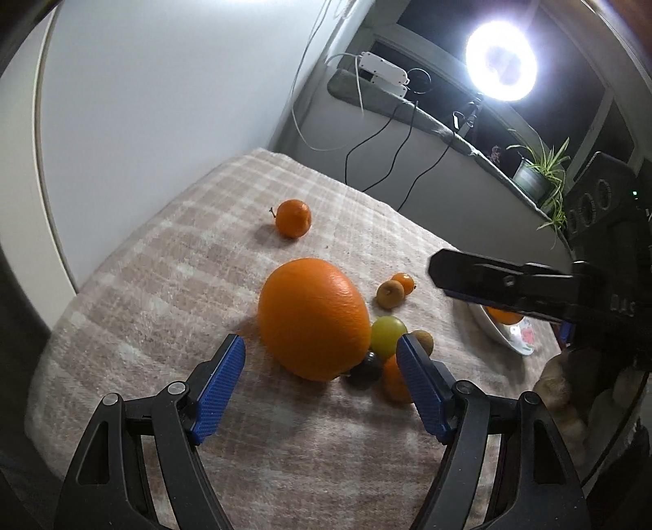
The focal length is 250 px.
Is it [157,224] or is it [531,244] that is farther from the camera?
[531,244]

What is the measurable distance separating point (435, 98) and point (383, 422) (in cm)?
153.1

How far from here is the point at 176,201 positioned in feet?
0.72

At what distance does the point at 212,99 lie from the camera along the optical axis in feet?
0.66

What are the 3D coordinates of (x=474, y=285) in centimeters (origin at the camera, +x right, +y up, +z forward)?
(6.6, -0.7, 9.4)

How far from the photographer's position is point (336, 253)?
257 millimetres

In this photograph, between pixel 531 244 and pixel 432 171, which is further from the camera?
pixel 531 244

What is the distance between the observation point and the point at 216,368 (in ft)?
0.28

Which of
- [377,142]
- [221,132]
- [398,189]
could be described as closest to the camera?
[221,132]

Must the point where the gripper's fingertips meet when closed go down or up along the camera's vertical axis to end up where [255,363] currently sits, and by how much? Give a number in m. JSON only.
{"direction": "down", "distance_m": 0.022}

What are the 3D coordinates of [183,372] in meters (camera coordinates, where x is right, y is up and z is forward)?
(-0.078, -0.058, 0.119)

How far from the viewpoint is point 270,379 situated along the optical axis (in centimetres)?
13.9

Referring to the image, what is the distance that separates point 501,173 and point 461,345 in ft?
2.02

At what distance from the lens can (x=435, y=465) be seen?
0.13 meters

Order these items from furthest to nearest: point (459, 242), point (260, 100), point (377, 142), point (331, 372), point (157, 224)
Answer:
point (459, 242), point (377, 142), point (260, 100), point (157, 224), point (331, 372)

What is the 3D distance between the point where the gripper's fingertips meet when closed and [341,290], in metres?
0.03

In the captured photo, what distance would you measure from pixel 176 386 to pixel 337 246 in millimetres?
219

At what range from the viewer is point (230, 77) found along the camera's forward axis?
203mm

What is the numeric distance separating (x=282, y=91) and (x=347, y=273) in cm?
39.0

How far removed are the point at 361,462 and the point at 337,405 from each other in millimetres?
42

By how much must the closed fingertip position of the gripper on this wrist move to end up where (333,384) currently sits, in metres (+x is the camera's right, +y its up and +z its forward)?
(0.008, -0.040, 0.022)

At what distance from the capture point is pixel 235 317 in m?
0.16

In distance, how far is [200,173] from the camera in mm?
267

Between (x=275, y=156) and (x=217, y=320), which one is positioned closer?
(x=217, y=320)

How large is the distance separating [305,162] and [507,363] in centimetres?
64.0

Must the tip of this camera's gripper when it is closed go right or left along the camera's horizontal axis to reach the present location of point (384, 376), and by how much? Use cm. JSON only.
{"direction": "right", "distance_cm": 4.4}

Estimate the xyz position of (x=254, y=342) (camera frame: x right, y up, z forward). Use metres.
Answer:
(-0.043, -0.046, 0.153)
